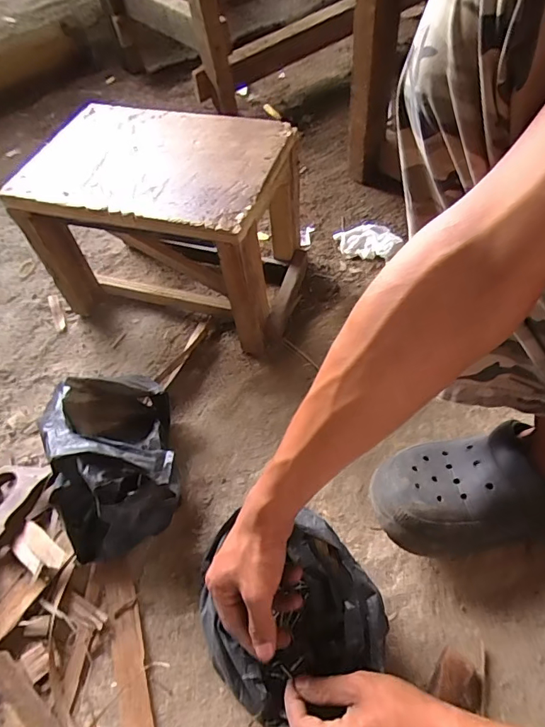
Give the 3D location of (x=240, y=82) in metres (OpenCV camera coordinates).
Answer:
(-0.066, -0.598, 1.010)

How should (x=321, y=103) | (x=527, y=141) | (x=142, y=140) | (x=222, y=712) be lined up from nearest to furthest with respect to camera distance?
(x=527, y=141), (x=222, y=712), (x=142, y=140), (x=321, y=103)

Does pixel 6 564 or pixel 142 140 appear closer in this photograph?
pixel 6 564

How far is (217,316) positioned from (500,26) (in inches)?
20.73

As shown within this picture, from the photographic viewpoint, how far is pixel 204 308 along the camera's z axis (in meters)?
0.704

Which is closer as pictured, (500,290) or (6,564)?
(500,290)

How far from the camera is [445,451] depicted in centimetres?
48.2

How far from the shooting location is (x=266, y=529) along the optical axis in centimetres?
37.1

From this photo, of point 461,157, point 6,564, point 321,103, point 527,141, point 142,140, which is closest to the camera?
point 527,141

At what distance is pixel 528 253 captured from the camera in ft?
0.748

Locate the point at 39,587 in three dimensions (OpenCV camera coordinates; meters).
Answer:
(-0.251, 0.242, 0.478)

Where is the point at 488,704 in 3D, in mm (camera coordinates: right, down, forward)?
(201, 317, 394)

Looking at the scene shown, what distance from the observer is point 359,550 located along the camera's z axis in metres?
0.486

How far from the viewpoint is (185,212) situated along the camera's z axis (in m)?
0.516

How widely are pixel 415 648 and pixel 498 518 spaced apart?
15.3 centimetres

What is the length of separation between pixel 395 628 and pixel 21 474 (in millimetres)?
466

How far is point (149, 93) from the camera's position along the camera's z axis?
1131 mm

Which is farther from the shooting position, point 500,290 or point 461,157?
point 461,157

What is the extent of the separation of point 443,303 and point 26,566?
0.509 meters

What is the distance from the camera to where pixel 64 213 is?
55.8 centimetres

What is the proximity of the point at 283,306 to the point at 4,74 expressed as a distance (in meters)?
0.915

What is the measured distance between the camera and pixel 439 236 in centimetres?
25.7

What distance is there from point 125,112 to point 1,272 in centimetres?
36.5
